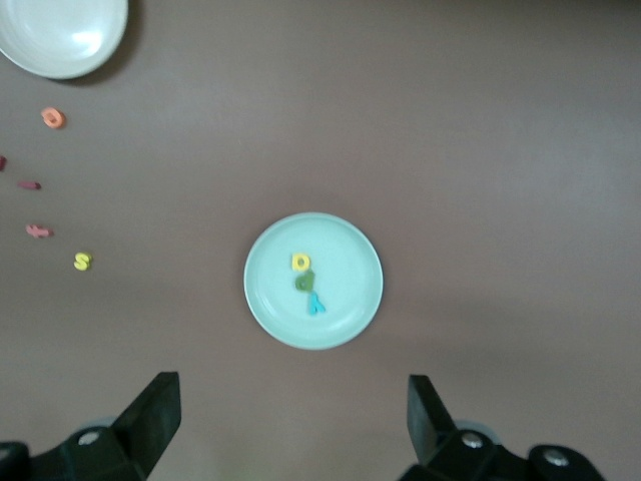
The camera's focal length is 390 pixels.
depth at the green plate near (350, 261) ... 22.3 inches.
camera depth of the surface at (271, 172) ... 21.9 inches.
d(the surface at (472, 93), the surface at (516, 172)) ... 5.0 inches.
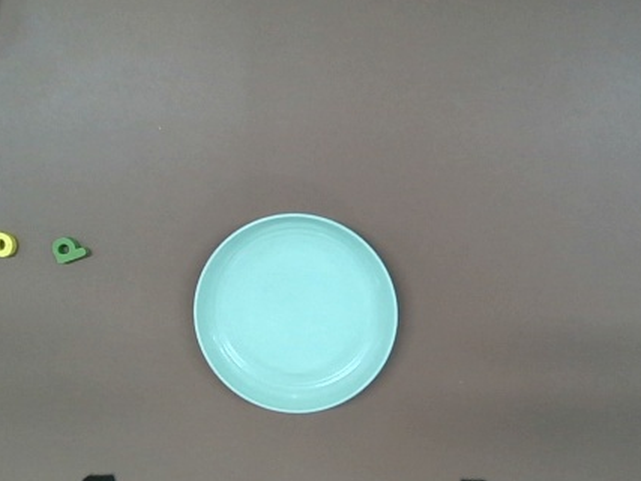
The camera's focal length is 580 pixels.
depth at the surface at (158, 200) ... 23.0 inches.
camera depth of the surface at (80, 229) ... 23.3 inches.
d(the surface at (101, 275), the green plate near (296, 311)) ... 8.0 inches.
